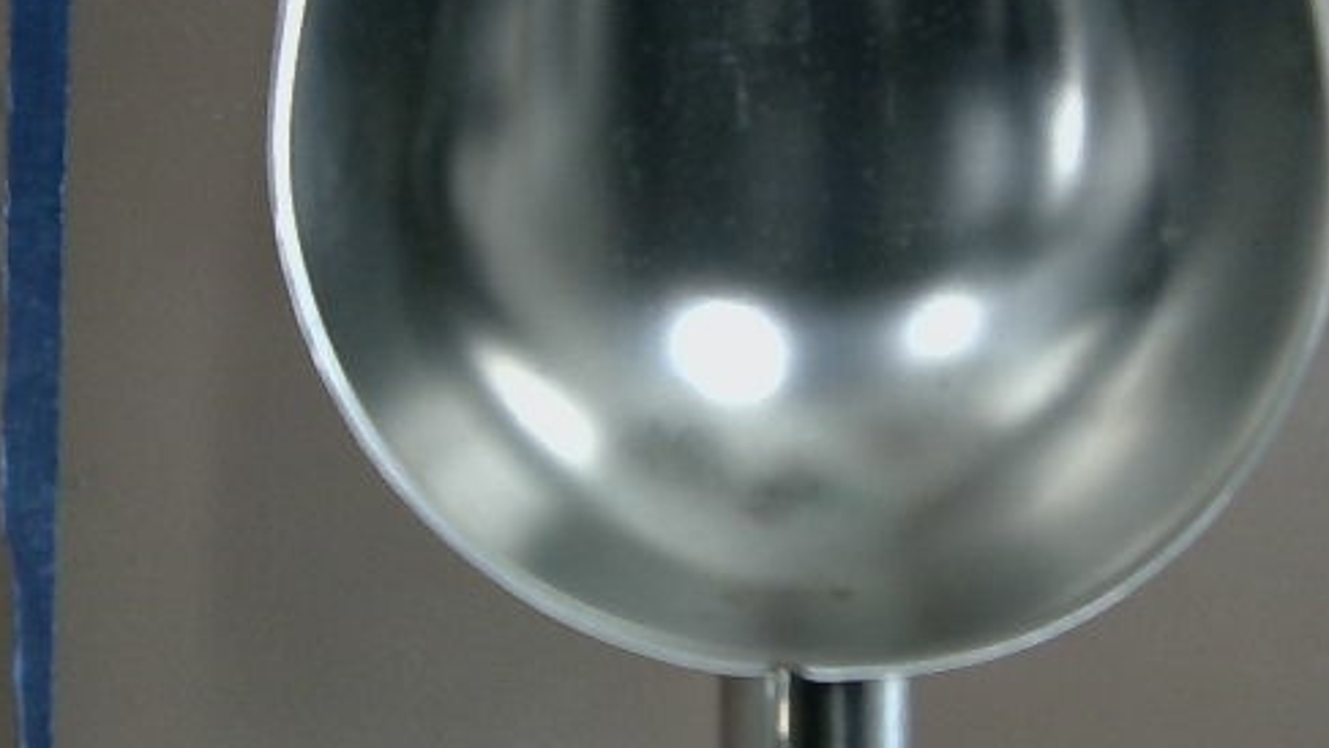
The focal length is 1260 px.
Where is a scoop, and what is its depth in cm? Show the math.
Position in the image: (806, 124)
Edges: (293, 289), (1327, 289)
Size in pixels = 1327 - 293 = 1034 px
Real size ~ 12.4 cm
Depth = focal length * real size / size in pixels = 1260 * 12.4 / 1034 = 15.1 cm
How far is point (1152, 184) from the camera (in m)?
0.154
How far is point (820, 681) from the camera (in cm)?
11.5
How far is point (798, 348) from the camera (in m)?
0.144
